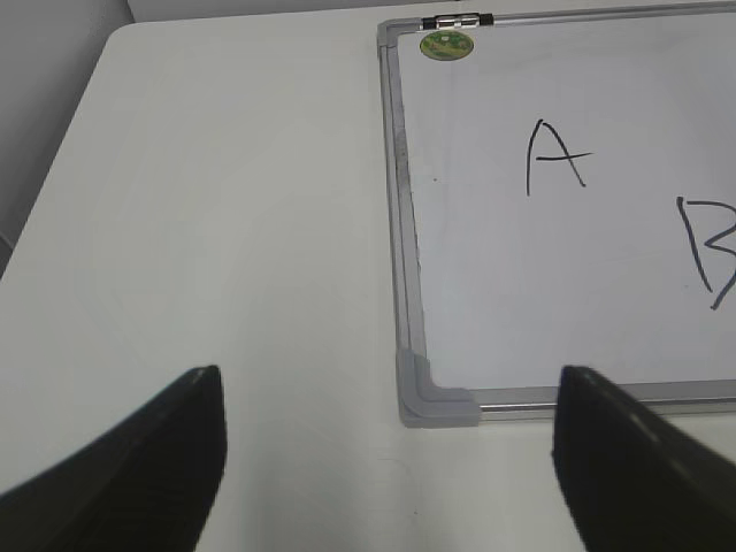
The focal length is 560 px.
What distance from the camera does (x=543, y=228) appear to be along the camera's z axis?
454 mm

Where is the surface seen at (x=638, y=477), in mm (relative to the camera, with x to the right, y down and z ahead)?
(42, 34, 89)

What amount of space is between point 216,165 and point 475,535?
0.378m

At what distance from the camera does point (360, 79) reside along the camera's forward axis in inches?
23.67

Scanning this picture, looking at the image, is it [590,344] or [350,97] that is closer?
[590,344]

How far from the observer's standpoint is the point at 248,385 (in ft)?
1.279

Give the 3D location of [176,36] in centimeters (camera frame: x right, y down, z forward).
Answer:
(-22.6, -26.1, 67.2)

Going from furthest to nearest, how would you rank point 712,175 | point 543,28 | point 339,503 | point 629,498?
point 543,28, point 712,175, point 339,503, point 629,498

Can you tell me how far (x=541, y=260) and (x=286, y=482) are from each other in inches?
9.58

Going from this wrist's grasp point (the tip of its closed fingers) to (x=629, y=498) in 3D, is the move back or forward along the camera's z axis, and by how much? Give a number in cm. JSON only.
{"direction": "back", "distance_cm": 2.8}

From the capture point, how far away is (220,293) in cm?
43.8

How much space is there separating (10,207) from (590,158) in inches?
21.65

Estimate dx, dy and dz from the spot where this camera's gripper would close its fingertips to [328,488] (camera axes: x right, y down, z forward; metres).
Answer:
(-0.027, 0.105, 0.225)

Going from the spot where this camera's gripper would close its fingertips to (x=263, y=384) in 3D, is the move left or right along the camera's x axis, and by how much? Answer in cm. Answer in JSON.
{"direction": "left", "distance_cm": 7.4}

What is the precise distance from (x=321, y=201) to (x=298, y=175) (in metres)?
0.042

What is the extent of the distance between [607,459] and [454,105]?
0.490 meters

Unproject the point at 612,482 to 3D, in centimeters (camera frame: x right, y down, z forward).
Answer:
(4.2, 3.8, 9.7)

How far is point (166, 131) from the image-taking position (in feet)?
1.850

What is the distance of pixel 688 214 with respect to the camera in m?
0.451

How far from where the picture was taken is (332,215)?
19.05 inches

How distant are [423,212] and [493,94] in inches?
6.52

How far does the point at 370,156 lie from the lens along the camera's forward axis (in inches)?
20.73

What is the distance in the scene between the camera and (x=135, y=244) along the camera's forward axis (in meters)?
0.474

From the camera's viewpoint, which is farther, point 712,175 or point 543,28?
point 543,28

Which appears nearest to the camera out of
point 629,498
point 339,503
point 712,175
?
point 629,498

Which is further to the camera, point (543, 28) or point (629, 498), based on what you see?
point (543, 28)

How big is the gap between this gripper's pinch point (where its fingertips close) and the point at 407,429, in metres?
0.258
